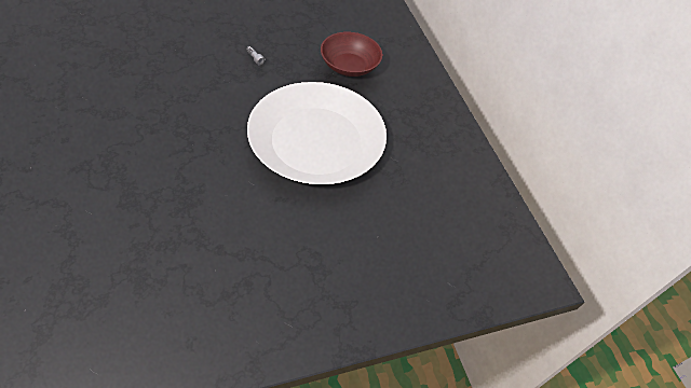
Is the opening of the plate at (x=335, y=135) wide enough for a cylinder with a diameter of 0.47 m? no
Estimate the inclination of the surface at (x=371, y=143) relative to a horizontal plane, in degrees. 34
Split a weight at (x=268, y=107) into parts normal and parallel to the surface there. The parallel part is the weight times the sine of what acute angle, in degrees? 35
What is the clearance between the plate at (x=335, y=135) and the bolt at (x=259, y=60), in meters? 0.10
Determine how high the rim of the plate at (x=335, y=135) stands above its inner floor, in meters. 0.03
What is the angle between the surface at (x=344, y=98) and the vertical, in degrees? 55
